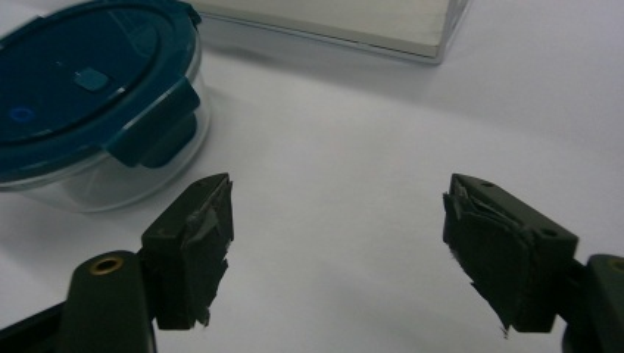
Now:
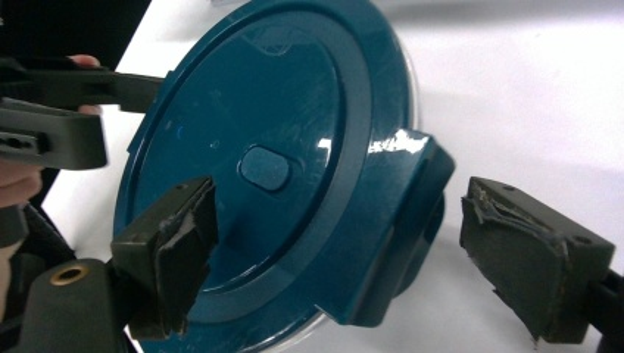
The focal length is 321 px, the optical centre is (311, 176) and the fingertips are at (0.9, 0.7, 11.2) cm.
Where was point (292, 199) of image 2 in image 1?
[104, 96]
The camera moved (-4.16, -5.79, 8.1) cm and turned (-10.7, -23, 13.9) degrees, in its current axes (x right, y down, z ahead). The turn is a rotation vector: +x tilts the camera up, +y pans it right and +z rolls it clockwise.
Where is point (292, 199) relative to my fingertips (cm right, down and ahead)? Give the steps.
Same point in image 1: (104, 96)
Lens distortion: small
Corrected for the turn = (104, 96) rotated by (10.7, 23, -13.9) degrees = (232, 80)
Disparity in y = 80 - 199 = -119 px
Pixels from centre = 80 - 176 = -96 px
Depth = (focal length * move down - pixels from centre * move ahead) / disparity = (321 * (-5.79) - (-96) * 8.1) / (-119) = (-1858.59 - (-777.6)) / (-119) = -1080.99 / (-119) = 9.1 cm
Right of the camera = (x - centre x) * depth / focal length = (292 - 311) * 9.1 / 321 = -0.5 cm
Down from the camera = (y - centre y) * depth / focal length = (199 - 176) * 9.1 / 321 = 0.7 cm
Offset = (right, down, depth) - fingertips = (-0.5, 0.7, 9.1) - (0.9, 0.7, 11.2) = (-1.4, 0.0, -2.1) cm
Between the fingers? yes
